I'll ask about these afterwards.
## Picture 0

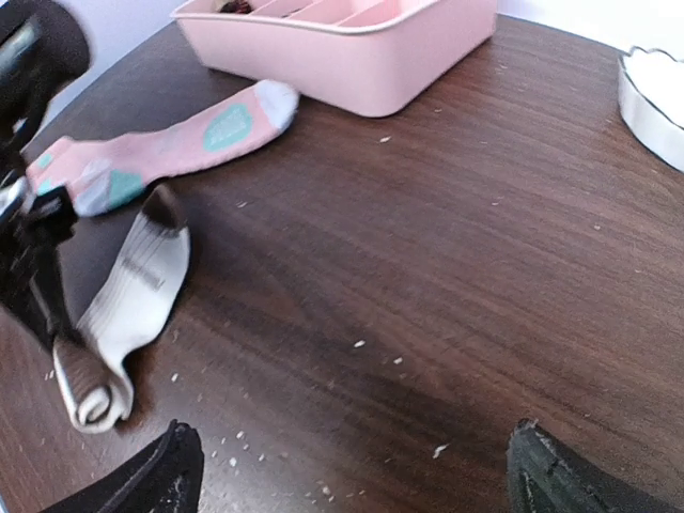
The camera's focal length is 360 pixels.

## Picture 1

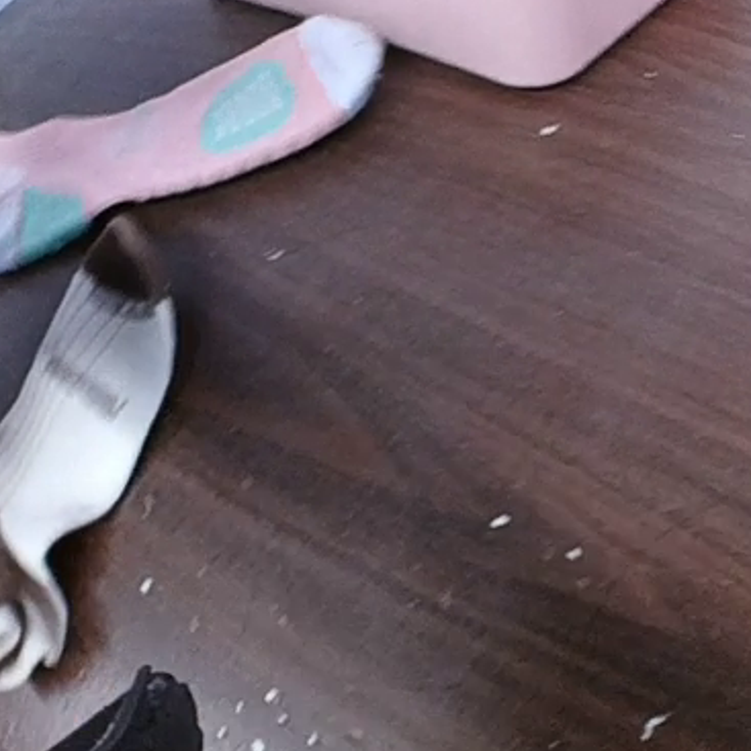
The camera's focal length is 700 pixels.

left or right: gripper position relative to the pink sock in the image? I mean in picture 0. Right.
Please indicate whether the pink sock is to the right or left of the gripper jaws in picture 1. Left.
